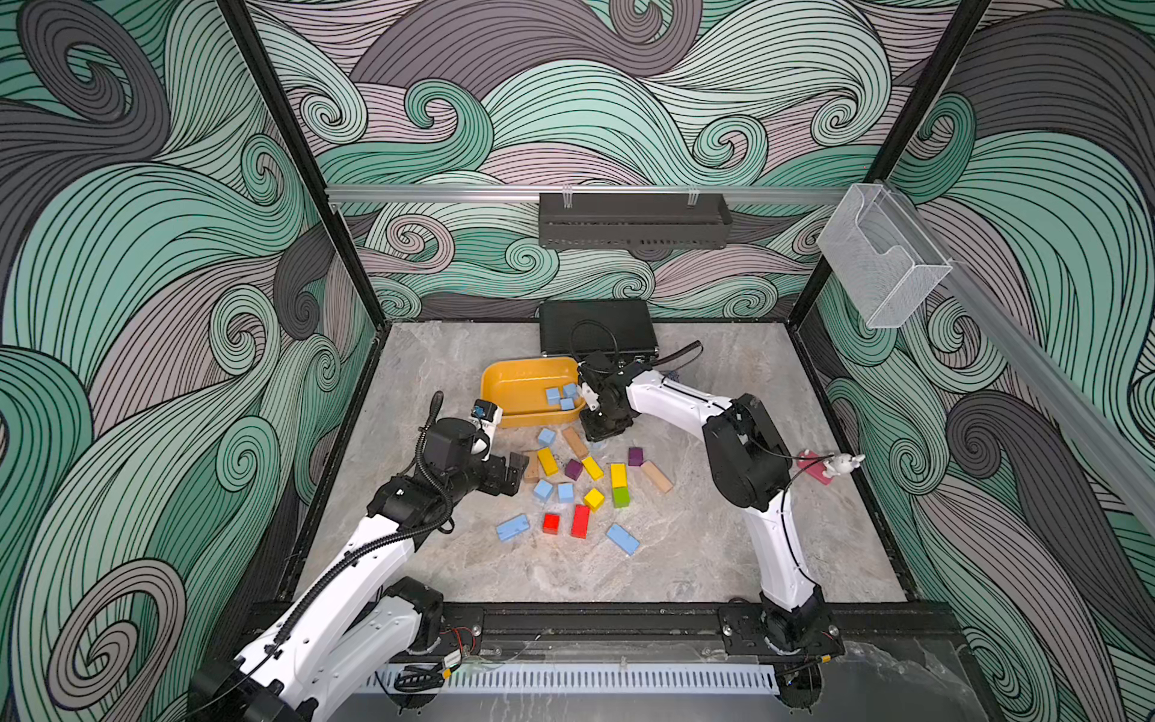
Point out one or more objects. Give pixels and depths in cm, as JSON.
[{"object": "yellow cube", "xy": [595, 499], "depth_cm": 88.4}, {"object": "green cube", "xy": [621, 497], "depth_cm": 90.3}, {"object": "yellow block", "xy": [590, 464], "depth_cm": 95.0}, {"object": "purple cube", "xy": [572, 470], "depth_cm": 92.9}, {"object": "red cube", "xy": [550, 521], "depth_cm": 84.7}, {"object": "yellow long block", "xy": [548, 463], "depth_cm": 95.2}]
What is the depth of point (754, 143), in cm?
90.5
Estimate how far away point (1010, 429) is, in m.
0.68
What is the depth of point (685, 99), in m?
0.84
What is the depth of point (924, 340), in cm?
83.9
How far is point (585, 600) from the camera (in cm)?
78.3
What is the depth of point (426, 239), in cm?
109.0
